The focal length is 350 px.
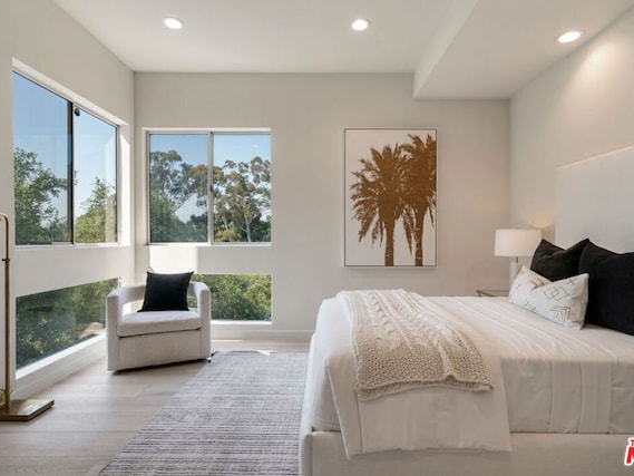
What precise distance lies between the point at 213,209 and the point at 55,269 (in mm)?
1601

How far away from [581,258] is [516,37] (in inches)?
67.1

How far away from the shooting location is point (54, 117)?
2905 mm

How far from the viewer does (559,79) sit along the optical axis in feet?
9.75

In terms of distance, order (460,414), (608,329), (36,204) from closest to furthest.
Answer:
(460,414)
(608,329)
(36,204)

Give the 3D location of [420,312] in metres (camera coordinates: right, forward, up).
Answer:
(0.61, 2.03, -0.44)

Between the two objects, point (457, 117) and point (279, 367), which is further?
point (457, 117)

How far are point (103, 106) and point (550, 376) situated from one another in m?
3.99

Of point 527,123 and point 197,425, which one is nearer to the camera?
point 197,425

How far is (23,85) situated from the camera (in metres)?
2.62

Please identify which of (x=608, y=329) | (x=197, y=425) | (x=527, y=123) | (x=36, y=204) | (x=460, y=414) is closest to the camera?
(x=460, y=414)

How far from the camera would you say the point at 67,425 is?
2.15 meters

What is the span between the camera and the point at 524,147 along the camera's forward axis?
3.55 m

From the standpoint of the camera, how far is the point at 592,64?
103 inches

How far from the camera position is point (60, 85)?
2.83 metres

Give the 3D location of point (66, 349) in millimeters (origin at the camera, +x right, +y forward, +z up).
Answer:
(-2158, 3041, -959)

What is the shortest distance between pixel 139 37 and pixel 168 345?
2.76m

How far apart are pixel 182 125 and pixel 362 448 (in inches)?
145

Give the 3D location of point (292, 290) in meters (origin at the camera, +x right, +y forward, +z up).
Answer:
(-0.27, 3.90, -0.58)

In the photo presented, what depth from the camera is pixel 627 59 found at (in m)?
2.30

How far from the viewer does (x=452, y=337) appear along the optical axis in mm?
1550

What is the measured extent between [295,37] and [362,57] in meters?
0.73

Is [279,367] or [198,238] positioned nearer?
[279,367]
